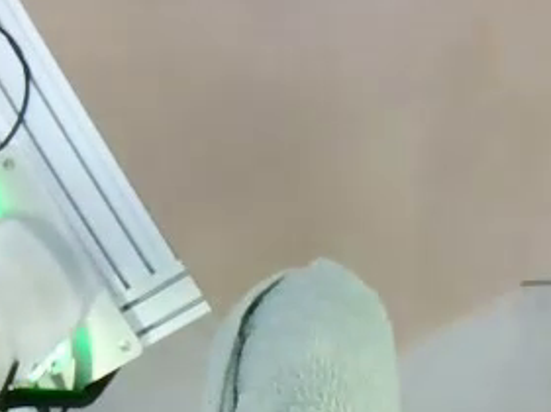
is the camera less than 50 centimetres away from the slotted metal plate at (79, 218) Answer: nope
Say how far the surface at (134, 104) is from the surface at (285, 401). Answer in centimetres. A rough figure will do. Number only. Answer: 39
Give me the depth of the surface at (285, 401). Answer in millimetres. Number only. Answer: 152
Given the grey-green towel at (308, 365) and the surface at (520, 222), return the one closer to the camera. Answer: grey-green towel at (308, 365)
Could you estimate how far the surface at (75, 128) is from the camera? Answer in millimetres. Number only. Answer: 656
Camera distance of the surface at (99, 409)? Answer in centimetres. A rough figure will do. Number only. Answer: 152
